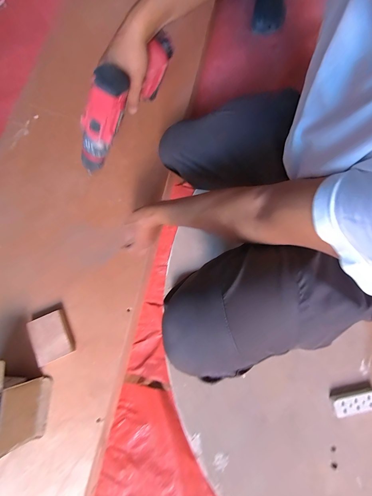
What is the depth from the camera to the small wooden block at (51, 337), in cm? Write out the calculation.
Edges: (45, 313), (60, 358)
True size across the view ≈ 10.8 cm
Size in pixels = √((60 − 45)² + (358 − 313)²) = 47 px
Focal length ≈ 250 px
Distance from the camera = focal length × true size ÷ size in pixels = 250 × 10.8 ÷ 47 = 57.4 cm
